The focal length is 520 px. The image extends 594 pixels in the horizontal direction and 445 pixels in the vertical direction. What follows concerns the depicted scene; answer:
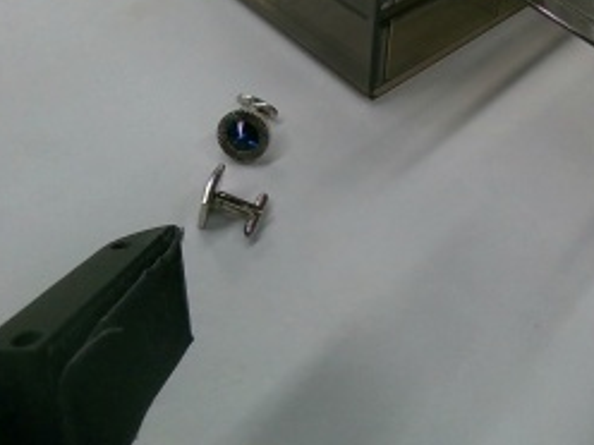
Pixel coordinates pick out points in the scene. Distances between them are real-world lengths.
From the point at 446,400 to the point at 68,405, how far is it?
0.343ft

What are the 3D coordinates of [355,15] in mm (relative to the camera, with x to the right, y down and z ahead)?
(21, -72, 178)

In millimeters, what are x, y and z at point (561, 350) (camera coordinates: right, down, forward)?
(79, 38, 146)

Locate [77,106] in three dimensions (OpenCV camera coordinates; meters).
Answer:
(-0.081, -0.044, 0.207)

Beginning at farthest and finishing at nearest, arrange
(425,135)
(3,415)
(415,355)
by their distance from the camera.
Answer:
(425,135), (415,355), (3,415)

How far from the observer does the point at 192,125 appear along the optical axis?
0.654 feet

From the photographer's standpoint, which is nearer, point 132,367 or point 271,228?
point 132,367

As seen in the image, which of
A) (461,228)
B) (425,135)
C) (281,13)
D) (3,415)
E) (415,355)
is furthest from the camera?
(281,13)

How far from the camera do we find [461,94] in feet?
0.67

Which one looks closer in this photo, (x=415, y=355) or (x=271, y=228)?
(x=415, y=355)

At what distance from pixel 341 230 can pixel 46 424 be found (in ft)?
0.38

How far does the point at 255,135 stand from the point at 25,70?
0.10m

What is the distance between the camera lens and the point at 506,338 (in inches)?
5.87

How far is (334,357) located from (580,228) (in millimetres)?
96

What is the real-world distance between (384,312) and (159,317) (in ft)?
0.27

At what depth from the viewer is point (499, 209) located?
6.83 inches

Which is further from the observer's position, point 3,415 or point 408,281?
point 408,281

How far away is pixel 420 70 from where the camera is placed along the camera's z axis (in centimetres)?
21.1

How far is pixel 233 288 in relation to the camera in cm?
16.3

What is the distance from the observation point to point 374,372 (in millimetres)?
146

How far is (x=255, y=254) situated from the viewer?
16.9 centimetres

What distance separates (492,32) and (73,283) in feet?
0.69

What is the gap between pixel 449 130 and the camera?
19.3 cm
